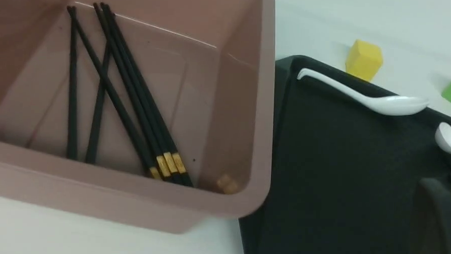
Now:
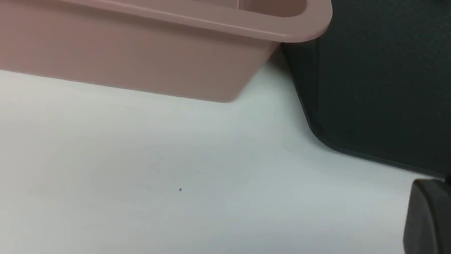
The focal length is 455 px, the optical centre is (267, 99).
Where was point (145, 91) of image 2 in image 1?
[109, 221]
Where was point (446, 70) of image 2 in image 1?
[380, 207]
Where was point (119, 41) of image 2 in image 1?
[92, 194]
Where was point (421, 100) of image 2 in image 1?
[351, 238]
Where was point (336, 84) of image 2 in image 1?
[278, 218]
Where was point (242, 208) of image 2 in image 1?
out of view
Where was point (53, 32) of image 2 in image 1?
[39, 184]
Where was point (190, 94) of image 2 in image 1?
[148, 227]
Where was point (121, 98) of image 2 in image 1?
[88, 227]
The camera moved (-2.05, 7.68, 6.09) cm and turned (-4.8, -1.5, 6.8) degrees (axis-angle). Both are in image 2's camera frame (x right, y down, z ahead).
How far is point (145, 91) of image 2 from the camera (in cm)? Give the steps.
In image 1: (109, 221)
Lens distortion: small
Without the rotation = (109, 221) rotated by (4.8, 1.5, -6.8) degrees = (138, 197)
Parallax in y = 197 - 91 = 106 px
Pixels from centre = 197 - 99 = 98 px
Depth = (focal length · move down - pixels from centre · move ahead) / parallax = (455 · 7.68 - 98 · 6.09) / 106 = (3494.4 - 596.82) / 106 = 2897.58 / 106 = 27.3 cm
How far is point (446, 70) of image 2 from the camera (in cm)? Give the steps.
In image 1: (380, 207)
Lens distortion: small
Without the rotation = (380, 207) rotated by (4.8, 1.5, -6.8) degrees = (401, 154)
Parallax in y = 154 - 70 = 84 px
Pixels from centre = 154 - 99 = 55 px
Depth = (focal length · move down - pixels from centre · move ahead) / parallax = (455 · 7.68 - 55 · 6.09) / 84 = (3494.4 - 334.95) / 84 = 3159.45 / 84 = 37.6 cm
